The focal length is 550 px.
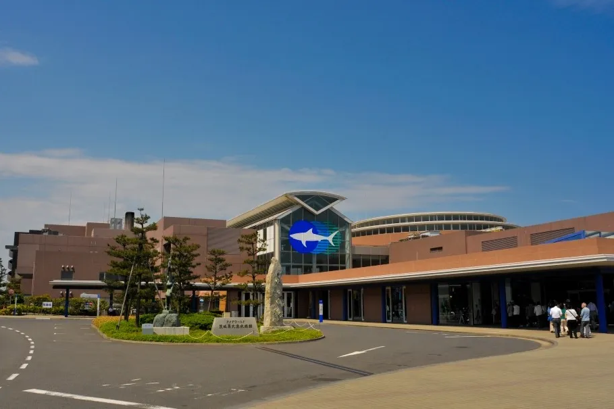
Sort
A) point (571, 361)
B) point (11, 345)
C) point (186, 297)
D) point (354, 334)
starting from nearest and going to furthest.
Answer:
point (571, 361)
point (11, 345)
point (354, 334)
point (186, 297)

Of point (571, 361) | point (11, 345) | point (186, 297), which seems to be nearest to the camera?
point (571, 361)

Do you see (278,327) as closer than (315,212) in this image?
Yes

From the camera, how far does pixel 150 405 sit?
10.00 metres

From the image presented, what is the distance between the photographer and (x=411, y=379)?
12.5m

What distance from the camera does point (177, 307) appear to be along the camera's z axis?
45310 mm

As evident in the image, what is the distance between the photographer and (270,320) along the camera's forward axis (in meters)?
31.2

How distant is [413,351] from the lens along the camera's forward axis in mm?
20099

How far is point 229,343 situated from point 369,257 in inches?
1691

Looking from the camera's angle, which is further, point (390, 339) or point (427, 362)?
point (390, 339)

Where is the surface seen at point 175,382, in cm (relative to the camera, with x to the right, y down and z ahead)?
(-307, 417, 1292)

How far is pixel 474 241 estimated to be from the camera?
190 feet

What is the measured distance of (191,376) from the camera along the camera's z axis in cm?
1395

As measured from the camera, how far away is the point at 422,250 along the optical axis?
63.2 meters

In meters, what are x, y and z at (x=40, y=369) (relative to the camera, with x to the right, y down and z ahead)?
(-7.45, 4.61, 15.39)

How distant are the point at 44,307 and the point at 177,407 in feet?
195

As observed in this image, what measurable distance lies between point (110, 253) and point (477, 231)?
40.6 meters

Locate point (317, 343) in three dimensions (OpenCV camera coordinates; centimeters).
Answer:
(47, 607, 2413)

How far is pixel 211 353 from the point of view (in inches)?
788

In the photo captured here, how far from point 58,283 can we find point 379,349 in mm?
45651

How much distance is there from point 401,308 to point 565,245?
63.1 feet

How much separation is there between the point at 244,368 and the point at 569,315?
51.2ft
